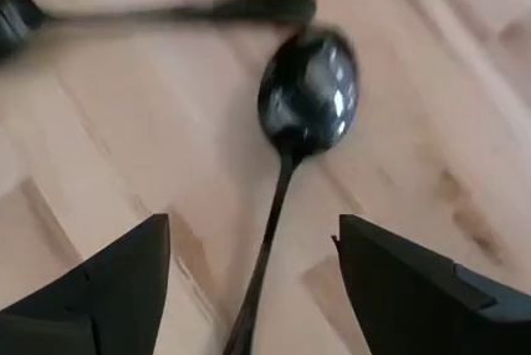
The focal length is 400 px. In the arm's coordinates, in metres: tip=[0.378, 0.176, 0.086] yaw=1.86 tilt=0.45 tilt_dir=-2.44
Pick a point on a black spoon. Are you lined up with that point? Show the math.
Black spoon: pixel (307, 99)
Going straight down, the gripper lands at: (277, 205)
Gap right in the image: about 0.015 m
Gap up in the image: about 0.048 m
Image right, in the arm's axes = (cos(yaw), sin(yaw)) = (cos(1.86), sin(1.86)) = (-0.285, 0.958)
Image up, in the arm's axes = (-sin(yaw), cos(yaw)) = (-0.958, -0.285)
Move = gap right * image right + gap up * image up = 0.015 * (-0.285, 0.958) + 0.048 * (-0.958, -0.285) = (-0.050, 0.001) m
New position = tip + move = (0.378, 0.176) + (-0.050, 0.001) = (0.328, 0.177) m
Distance to move = sqrt((-0.050)^2 + 0.001^2) = 0.050 m
Lined up (within 0.02 m)? 0.050 >= 0.02, so no
